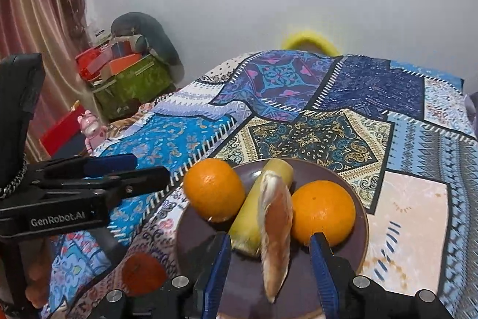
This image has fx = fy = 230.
Input: Does the large orange located at (212, 187) measure less than 0.03 m from side to side?
Output: no
Input: Check which of the large orange located at (212, 187) and the round dark plate located at (243, 303) is farther from the camera.
Output: the large orange
Input: need distance the large orange located at (212, 187) to the round dark plate located at (243, 303)
Measure in m.
Output: 0.11 m
